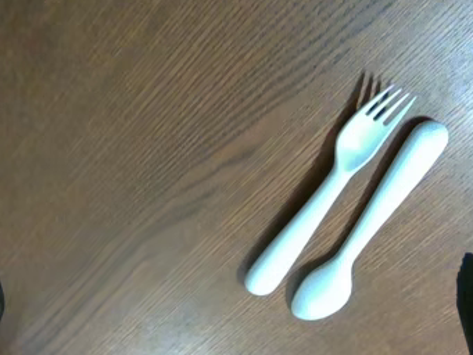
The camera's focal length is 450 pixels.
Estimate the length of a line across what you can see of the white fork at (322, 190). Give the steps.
Actual span: about 15.5 cm
Edge pixels: (249, 289), (397, 90)
Span in the image = sqrt((397 - 249)^2 + (289 - 90)^2) = 248 px
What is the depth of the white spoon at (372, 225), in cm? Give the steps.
Actual span: about 15.6 cm
Edge pixels: (303, 320), (445, 126)
Span in the image = sqrt((445 - 303)^2 + (320 - 126)^2) = 240 px
Distance from the camera = focal length * actual span / span in the image = 450 * 15.6 / 240 = 29.2 cm
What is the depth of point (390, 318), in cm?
30.9
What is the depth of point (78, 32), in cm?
24.0
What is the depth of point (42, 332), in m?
0.315
